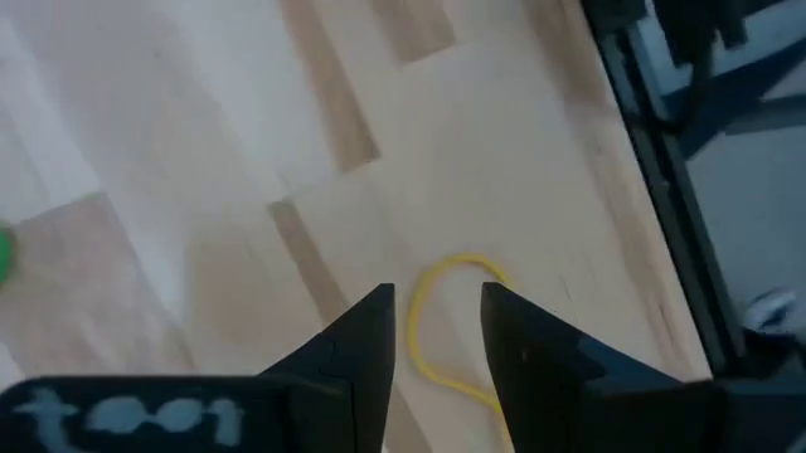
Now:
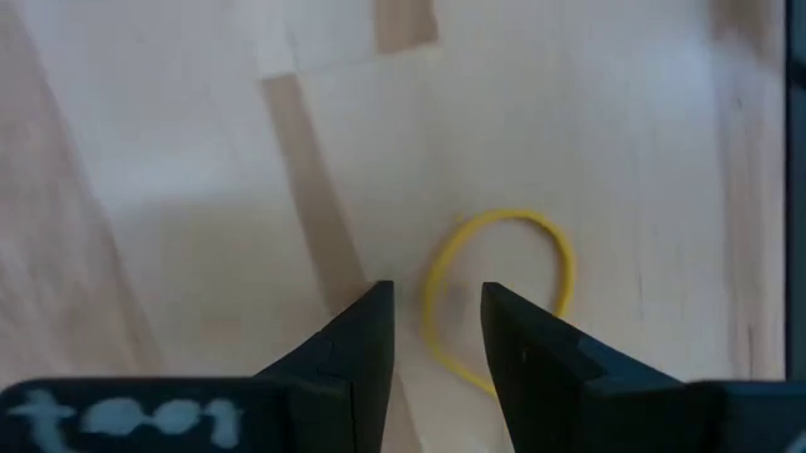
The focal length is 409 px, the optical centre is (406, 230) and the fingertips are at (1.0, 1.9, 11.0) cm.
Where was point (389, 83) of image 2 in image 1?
[353, 189]
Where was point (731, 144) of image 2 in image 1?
[602, 177]
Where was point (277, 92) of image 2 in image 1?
[281, 214]
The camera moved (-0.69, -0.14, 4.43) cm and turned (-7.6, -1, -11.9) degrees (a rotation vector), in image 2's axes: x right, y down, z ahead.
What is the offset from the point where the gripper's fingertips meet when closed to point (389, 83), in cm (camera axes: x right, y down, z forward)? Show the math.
In image 1: (353, 189)
Lens distortion: small
Without the rotation = (353, 189) rotated by (7.6, 1, 11.9) degrees = (375, 124)
Shift in y = 124 − 83 = 41 px
Pixels from centre = 124 − 230 = -106 px
Depth = (focal length × move down − pixels from centre × move ahead) ÷ shift = (409 × (-0.14) − (-106) × 4.43) ÷ 41 = (-57.26 − (-469.58)) ÷ 41 = 412.32 ÷ 41 = 10.1 cm
Right of the camera = (x − centre x) × depth ÷ focal length = (389 − 406) × 10.1 ÷ 409 = -0.4 cm
Down from the camera = (y − centre y) × depth ÷ focal length = (83 − 230) × 10.1 ÷ 409 = -3.6 cm
Offset = (right, down, depth) − fingertips = (-0.4, -3.6, 10.1) − (1.0, 1.9, 11.0) = (-1.4, -5.5, -0.9) cm
Between the fingers? no
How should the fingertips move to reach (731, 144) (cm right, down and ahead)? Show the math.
In image 1: (602, 177)
Lens distortion: small
Without the rotation = (602, 177) rotated by (7.6, 1, 11.9) degrees = (627, 164)
Shift in x = 627 − 731 = -104 px
Pixels from centre = 627 − 406 = 221 px
Depth = (focal length × move right − pixels from centre × move ahead) ÷ shift = (409 × (-0.69) − 221 × 4.43) ÷ (-104) = (-282.21 − 979.03) ÷ (-104) = -1261.24 ÷ (-104) = 12.1 cm
Right of the camera ≈ 9.8 cm
Down from the camera ≈ -2.6 cm
Offset = (right, down, depth) − fingertips = (9.8, -2.6, 12.1) − (1.0, 1.9, 11.0) = (8.8, -4.5, 1.1) cm
Between the fingers? no
